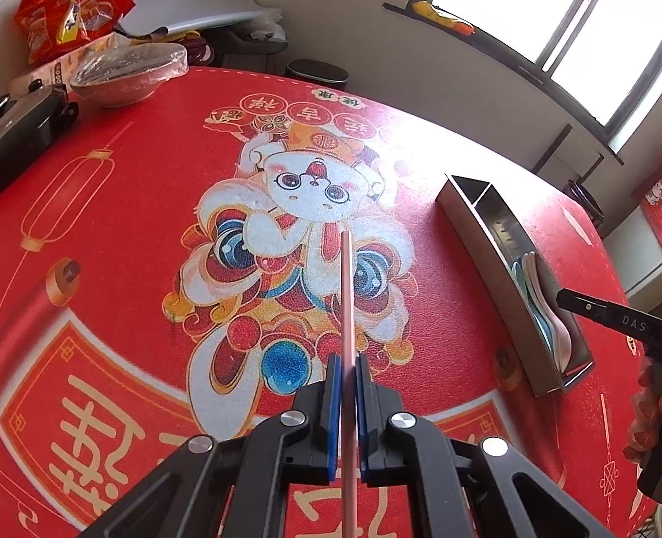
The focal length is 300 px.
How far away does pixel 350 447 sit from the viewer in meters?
0.10

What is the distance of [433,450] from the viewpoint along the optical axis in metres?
0.06

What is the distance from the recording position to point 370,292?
25.2cm

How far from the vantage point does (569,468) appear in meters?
0.19

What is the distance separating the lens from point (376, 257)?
0.28 m

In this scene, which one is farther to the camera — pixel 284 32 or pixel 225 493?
pixel 284 32

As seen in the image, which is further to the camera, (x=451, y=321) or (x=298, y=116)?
(x=298, y=116)

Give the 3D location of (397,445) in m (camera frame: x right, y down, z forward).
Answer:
(0.018, 0.048, 0.070)

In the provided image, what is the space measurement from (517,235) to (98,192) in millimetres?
492

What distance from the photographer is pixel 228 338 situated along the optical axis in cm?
19.7

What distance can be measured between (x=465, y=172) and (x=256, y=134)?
1.076 feet

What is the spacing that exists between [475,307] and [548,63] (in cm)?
150.3

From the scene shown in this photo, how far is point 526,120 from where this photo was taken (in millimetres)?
1075

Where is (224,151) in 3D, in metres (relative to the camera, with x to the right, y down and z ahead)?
(-0.124, -0.136, 0.312)

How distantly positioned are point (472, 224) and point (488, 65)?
1.13 meters

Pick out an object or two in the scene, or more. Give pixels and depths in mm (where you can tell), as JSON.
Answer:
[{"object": "red printed tablecloth", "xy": [105, 233], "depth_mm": 213}, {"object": "covered bowl", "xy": [125, 78]}, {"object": "dark appliance", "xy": [8, 136]}, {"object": "pink chopstick", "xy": [347, 301], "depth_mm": 143}]

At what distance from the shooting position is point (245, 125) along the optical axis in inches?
13.92
